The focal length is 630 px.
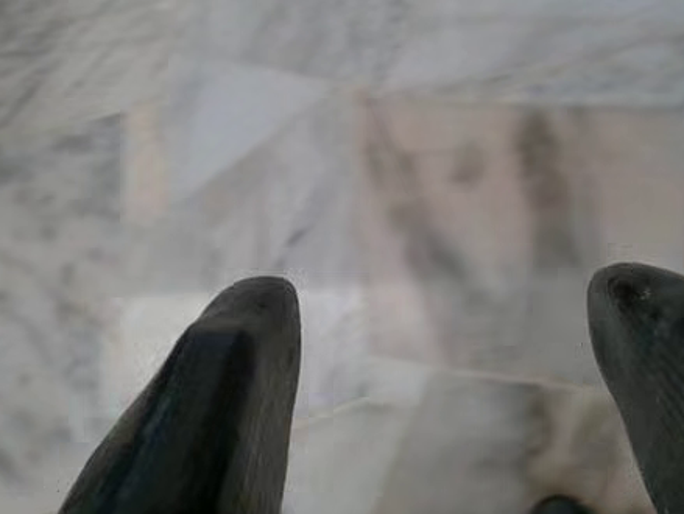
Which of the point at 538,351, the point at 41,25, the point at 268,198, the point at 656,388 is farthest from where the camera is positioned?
the point at 41,25

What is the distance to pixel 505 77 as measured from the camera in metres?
0.77

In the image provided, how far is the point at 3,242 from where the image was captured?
921 millimetres

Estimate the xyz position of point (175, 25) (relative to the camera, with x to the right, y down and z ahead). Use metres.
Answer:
(-0.237, -0.331, 0.911)

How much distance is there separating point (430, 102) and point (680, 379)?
74.4 cm

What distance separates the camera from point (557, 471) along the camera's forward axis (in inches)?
24.31

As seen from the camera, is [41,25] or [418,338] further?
[41,25]

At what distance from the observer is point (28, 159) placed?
36.99 inches

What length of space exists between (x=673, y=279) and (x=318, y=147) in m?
0.74

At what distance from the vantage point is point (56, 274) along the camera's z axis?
87.9 cm

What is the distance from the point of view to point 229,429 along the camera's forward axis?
0.06 m

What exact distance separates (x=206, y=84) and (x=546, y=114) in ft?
1.50

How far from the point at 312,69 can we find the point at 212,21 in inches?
6.96

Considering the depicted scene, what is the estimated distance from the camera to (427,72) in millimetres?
793

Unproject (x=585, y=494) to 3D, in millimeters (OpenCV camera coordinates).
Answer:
(242, 237, 605)

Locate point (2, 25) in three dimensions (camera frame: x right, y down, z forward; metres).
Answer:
(-0.534, -0.365, 1.020)

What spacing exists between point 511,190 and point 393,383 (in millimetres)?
257

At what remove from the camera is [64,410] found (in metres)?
0.83

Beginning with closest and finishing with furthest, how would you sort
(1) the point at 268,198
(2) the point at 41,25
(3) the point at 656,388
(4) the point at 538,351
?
1. (3) the point at 656,388
2. (4) the point at 538,351
3. (1) the point at 268,198
4. (2) the point at 41,25

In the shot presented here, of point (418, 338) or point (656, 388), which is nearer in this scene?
point (656, 388)

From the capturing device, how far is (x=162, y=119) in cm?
88.3

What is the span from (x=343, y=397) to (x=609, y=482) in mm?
290

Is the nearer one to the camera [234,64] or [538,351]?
[538,351]
